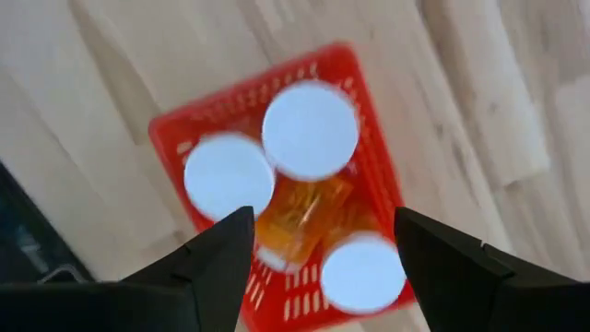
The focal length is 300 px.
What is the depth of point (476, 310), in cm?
6.5
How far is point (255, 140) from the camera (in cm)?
15.4
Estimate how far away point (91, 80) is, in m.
0.207
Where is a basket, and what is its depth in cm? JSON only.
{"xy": [286, 305], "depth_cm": 20.4}
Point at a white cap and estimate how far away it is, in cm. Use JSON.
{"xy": [228, 170], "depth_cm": 14.6}
